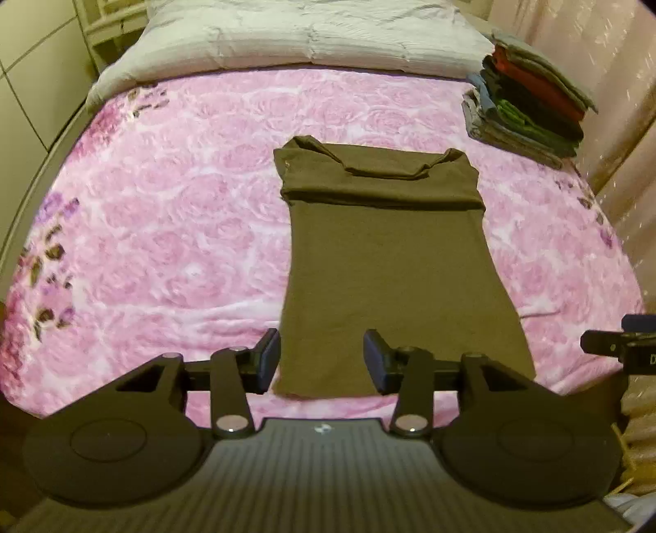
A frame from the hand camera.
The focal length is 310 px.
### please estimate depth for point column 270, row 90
It's about 71 centimeters away.

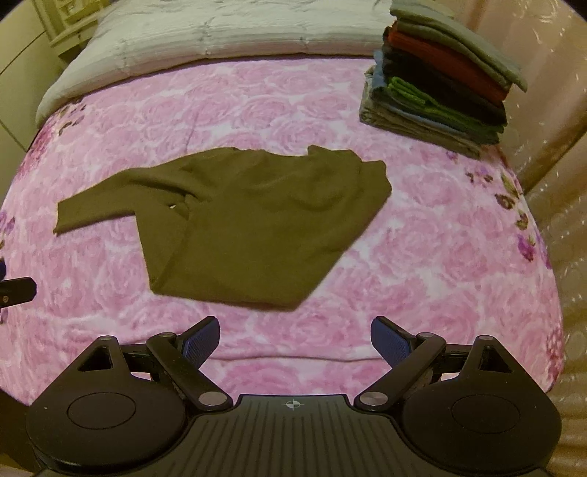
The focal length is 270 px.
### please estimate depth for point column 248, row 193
It's about 46 centimeters away.

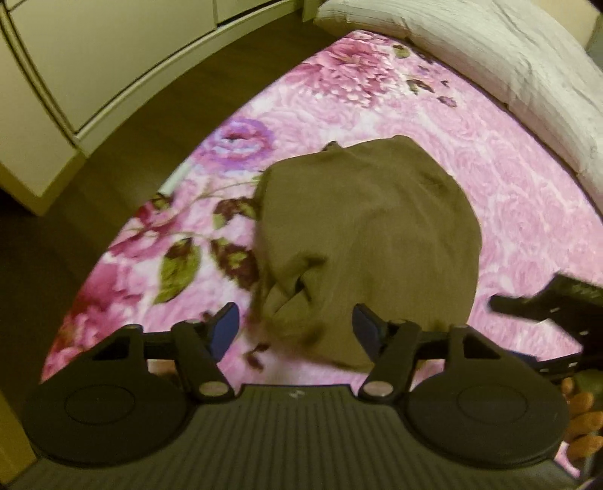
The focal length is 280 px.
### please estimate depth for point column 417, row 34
It's about 47 centimeters away.

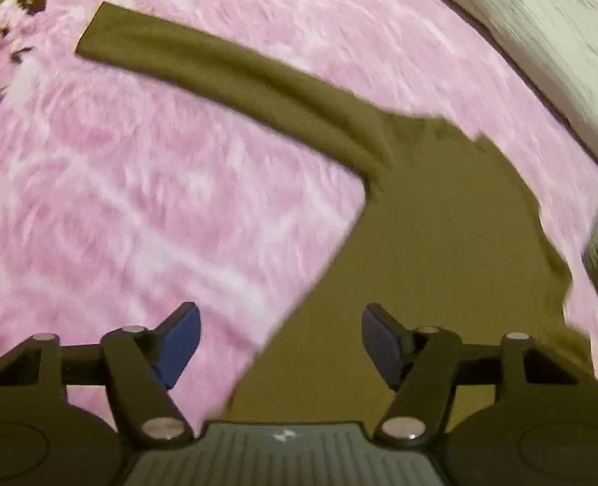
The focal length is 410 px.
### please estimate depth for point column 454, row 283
It's about 49 centimeters away.

